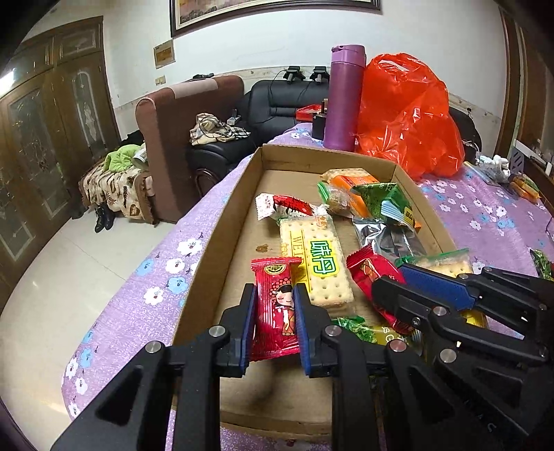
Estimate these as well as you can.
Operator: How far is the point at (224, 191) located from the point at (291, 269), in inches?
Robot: A straight line from the point at (224, 191) to the point at (291, 269) would be 7 in long.
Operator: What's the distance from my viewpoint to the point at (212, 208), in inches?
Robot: The point at (212, 208) sits 9 in from the camera.
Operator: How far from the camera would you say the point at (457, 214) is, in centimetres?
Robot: The point at (457, 214) sits 23 cm from the camera.
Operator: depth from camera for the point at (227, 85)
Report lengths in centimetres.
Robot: The point at (227, 85) has a depth from the camera of 131 cm.
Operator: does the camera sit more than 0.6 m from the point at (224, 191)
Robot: no
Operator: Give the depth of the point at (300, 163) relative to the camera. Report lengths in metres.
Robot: The point at (300, 163) sits 0.29 m from the camera.
